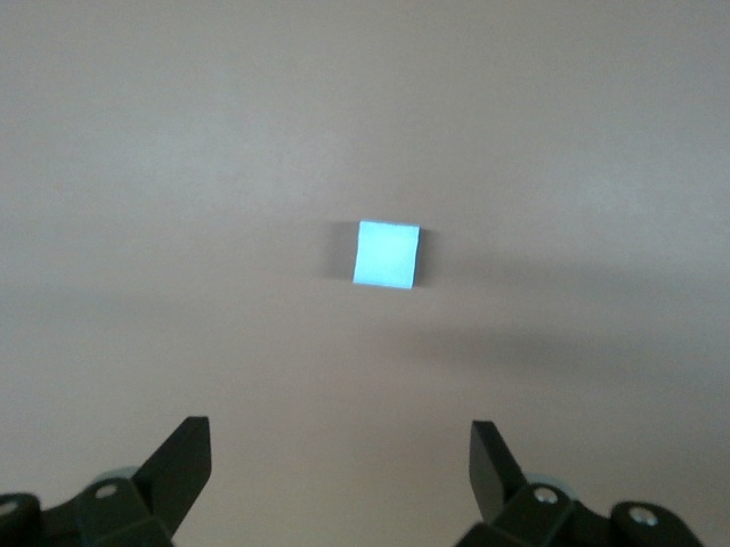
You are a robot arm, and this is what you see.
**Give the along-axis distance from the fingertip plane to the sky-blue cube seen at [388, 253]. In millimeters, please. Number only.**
274

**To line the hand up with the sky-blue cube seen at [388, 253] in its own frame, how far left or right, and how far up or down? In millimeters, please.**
right: 29, up: 63

